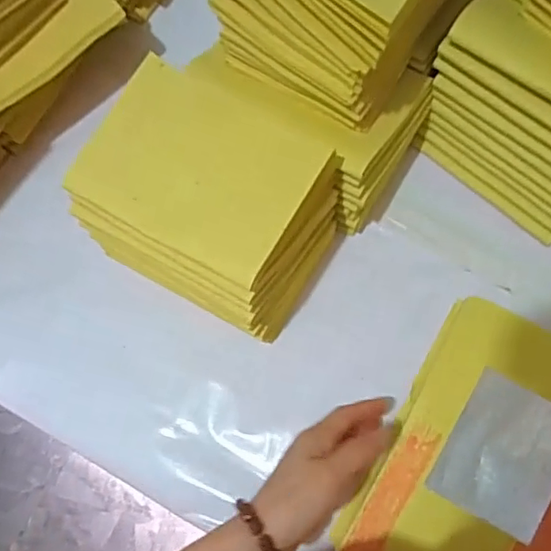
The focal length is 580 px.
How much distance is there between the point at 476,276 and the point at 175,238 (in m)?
0.255

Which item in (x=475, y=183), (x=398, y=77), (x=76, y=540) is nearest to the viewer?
(x=398, y=77)

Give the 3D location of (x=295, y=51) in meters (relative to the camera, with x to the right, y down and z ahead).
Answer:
(0.015, -0.145, 0.406)

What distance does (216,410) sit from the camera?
48.1cm

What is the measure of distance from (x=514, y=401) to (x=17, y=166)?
48.3cm

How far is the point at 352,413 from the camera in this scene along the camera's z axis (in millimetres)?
405

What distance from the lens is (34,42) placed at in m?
0.522

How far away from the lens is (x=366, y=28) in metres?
0.360

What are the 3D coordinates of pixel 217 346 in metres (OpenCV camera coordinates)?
(-0.048, 0.062, 0.497)

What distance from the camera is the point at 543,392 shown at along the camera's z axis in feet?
1.378

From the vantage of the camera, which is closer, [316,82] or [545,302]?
[316,82]

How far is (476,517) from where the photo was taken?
0.399 m

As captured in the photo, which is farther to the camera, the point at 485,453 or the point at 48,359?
the point at 48,359

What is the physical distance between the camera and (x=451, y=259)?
0.498 metres

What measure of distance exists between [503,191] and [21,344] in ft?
1.422

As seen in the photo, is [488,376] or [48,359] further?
[48,359]

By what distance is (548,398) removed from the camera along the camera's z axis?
1.374 ft

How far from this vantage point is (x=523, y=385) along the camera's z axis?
0.425 m

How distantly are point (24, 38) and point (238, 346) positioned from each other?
0.298 meters

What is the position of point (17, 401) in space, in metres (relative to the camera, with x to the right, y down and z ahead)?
(-0.214, 0.108, 0.499)

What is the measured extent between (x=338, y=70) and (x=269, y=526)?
29.0 centimetres

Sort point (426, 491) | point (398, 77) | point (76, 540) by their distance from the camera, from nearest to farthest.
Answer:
point (426, 491) → point (398, 77) → point (76, 540)
